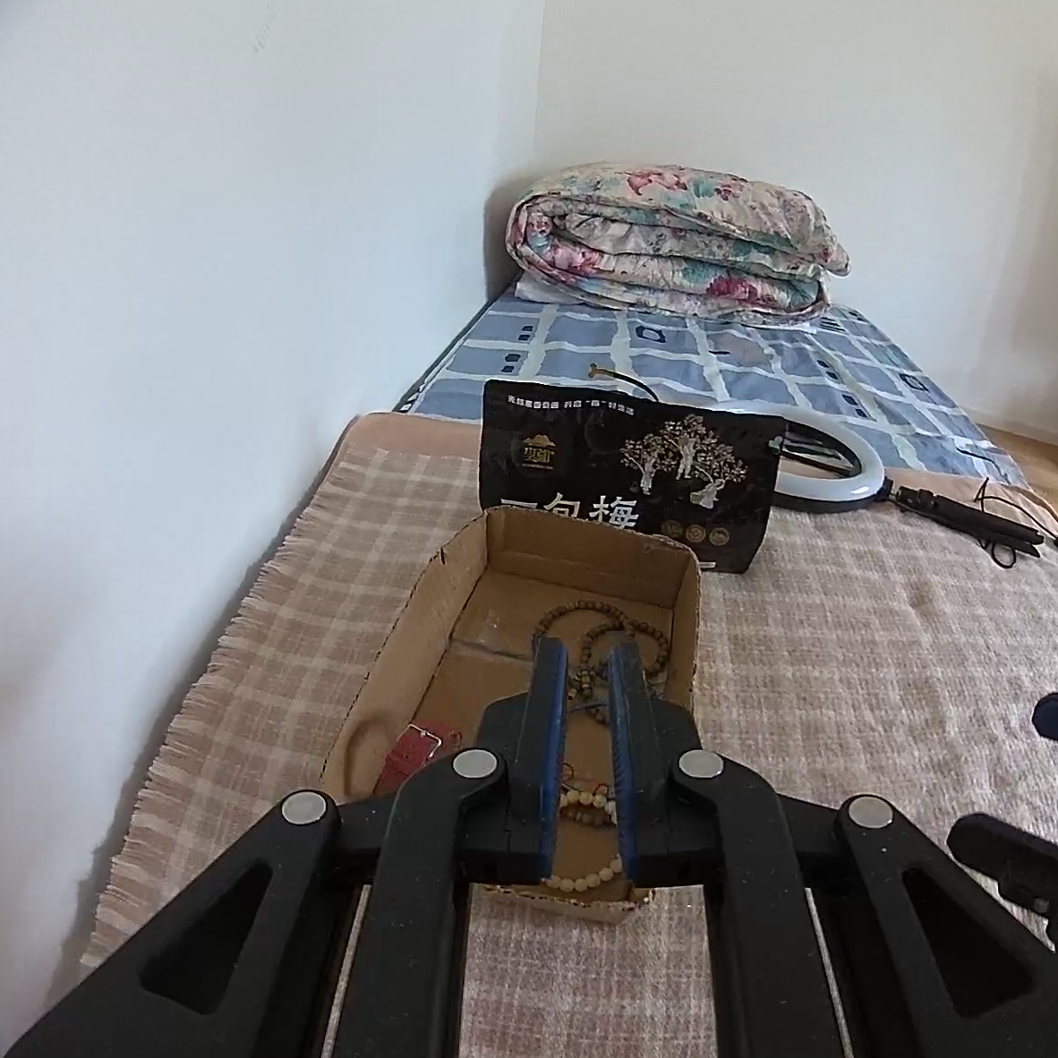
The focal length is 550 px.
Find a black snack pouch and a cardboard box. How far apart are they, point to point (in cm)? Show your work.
Black snack pouch: at (674, 471), depth ≈ 43.0 cm
Cardboard box: at (456, 652), depth ≈ 37.4 cm
Offset in the image plane ≈ 20.8 cm
Depth offset = 43.0 - 37.4 = 5.6 cm
Total distance = sqrt(offset in the image plane^2 + depth offset^2) = sqrt(20.8^2 + 5.6^2) = 21.5 cm
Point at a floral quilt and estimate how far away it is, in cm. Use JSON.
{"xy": [679, 240], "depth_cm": 105.2}
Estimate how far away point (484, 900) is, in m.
0.243
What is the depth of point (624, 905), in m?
0.198
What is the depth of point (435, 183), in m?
0.706
